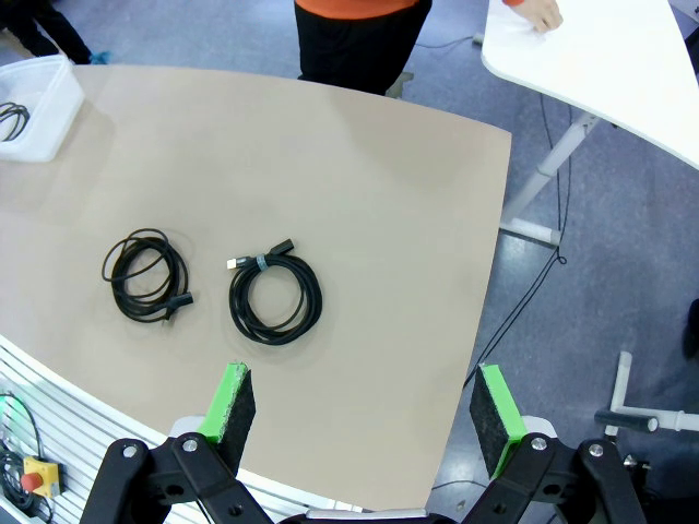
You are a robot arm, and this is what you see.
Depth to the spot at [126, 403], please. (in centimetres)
50.0 cm.

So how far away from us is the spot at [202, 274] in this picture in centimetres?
54.4 cm.

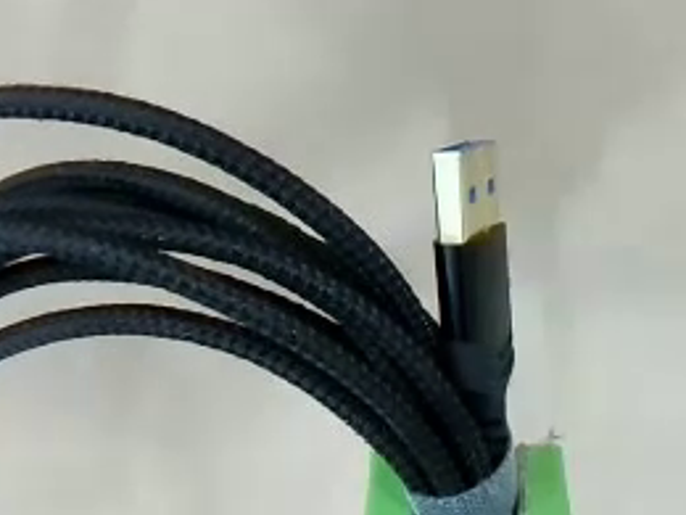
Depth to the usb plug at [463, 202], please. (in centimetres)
12.0 cm.

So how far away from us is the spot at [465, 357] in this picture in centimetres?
12.6 cm.

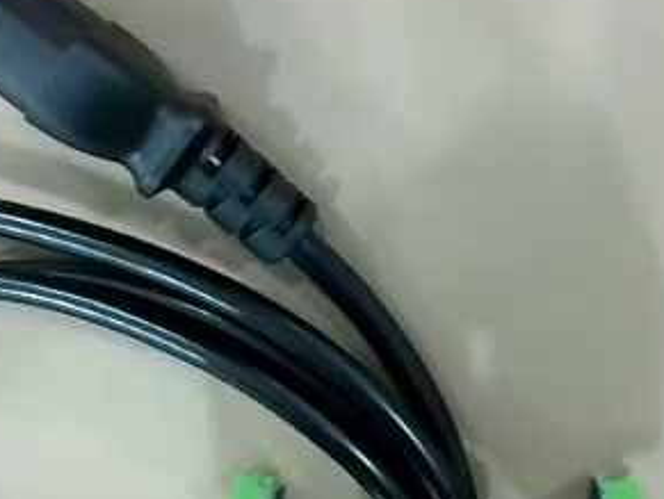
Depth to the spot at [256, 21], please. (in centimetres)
12.9 cm.

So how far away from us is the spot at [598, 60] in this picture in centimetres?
12.4 cm.

